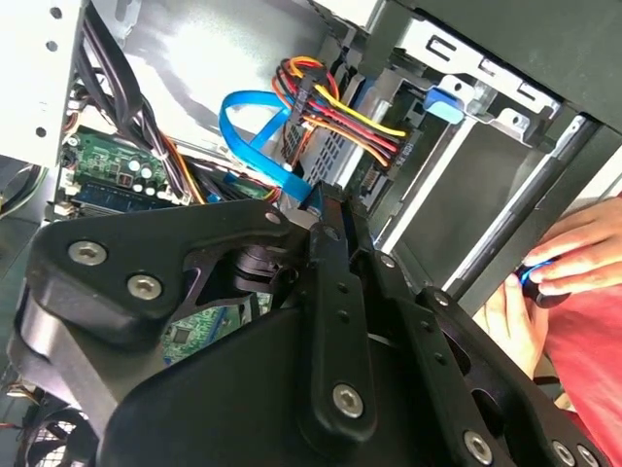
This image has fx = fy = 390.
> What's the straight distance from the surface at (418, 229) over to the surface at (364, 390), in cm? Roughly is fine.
Roughly 23 cm
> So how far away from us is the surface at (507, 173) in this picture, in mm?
Roughly 207 mm
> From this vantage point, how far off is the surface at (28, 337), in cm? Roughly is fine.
Roughly 7 cm
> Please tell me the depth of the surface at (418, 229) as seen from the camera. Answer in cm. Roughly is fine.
Roughly 28 cm
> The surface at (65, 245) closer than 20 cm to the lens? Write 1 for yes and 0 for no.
1
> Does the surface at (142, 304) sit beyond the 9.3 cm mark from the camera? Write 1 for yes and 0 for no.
0
